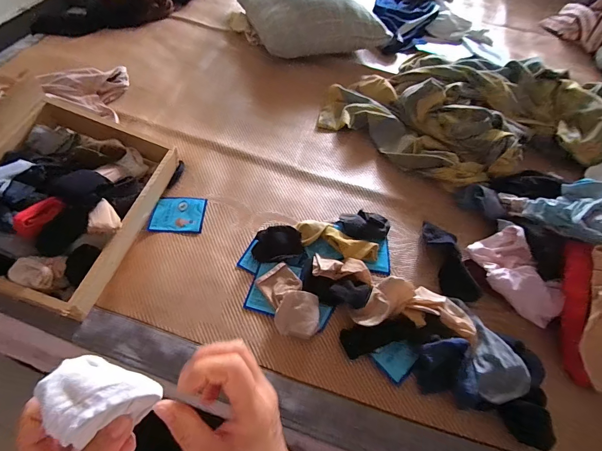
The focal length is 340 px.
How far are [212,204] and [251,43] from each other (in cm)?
60.8

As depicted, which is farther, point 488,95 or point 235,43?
point 235,43

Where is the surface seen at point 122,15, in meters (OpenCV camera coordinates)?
(-0.568, -0.667, 1.045)

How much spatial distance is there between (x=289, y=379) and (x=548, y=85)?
3.220 feet

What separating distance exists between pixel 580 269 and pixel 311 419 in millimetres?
516

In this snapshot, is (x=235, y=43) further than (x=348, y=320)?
Yes

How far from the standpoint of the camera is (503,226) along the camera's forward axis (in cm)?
71.2

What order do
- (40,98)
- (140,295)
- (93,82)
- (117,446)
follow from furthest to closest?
(93,82), (40,98), (140,295), (117,446)

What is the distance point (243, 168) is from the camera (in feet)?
2.584

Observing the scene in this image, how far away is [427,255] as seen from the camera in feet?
2.272

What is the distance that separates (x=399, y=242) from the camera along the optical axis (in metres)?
0.719

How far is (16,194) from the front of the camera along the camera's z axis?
0.541 metres

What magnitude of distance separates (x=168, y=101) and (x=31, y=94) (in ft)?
1.021

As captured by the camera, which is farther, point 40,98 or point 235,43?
point 235,43

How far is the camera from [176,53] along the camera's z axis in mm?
1003

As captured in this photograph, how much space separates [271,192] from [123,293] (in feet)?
1.181

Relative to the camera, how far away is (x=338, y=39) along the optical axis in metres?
1.025

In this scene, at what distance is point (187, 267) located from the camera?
0.630 m

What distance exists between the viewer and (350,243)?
661 mm

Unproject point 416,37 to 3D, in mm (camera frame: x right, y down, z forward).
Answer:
(382, -626, 1148)

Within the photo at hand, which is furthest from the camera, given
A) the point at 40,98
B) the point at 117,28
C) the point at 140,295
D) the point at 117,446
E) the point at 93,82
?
the point at 117,28

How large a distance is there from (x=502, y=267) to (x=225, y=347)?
61.0cm

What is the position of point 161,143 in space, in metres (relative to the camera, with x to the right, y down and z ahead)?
(-0.330, -0.194, 0.782)
